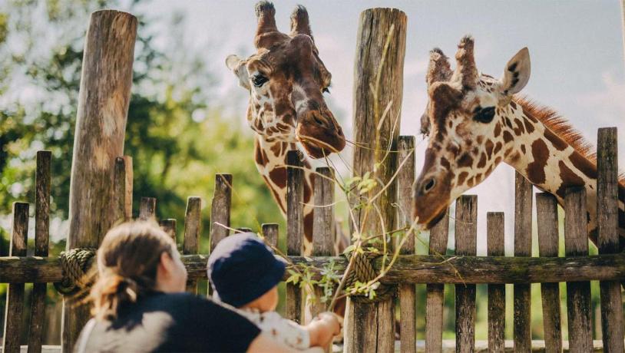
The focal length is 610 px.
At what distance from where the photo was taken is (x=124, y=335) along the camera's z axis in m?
2.04

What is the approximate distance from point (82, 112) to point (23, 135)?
485 inches

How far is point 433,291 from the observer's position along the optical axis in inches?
156

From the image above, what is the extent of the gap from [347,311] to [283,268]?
1.54 m

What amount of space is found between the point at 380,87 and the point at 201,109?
1954 centimetres

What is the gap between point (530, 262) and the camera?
3.85 metres

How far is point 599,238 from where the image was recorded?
394cm

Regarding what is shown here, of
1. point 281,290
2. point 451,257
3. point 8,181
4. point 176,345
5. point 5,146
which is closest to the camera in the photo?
point 176,345

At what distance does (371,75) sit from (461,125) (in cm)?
69

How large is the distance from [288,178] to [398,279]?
104 centimetres

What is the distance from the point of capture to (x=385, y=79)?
13.4 feet

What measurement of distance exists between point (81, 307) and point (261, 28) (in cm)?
251

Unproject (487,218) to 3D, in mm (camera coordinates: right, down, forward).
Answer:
(1164, 278, 4059)

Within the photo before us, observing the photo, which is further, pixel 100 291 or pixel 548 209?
pixel 548 209

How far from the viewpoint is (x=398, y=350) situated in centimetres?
536

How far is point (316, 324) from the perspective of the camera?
8.18ft

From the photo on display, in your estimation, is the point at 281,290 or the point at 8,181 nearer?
the point at 8,181

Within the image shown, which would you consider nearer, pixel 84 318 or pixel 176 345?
pixel 176 345

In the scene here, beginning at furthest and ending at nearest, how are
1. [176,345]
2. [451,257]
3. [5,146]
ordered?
[5,146] > [451,257] > [176,345]

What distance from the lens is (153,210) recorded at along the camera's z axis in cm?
436

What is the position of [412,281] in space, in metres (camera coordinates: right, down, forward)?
(0.63, 0.66, 3.88)

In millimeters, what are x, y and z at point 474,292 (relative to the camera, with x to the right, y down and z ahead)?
(1035, 745, 3920)

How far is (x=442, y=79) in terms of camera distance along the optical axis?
425 centimetres
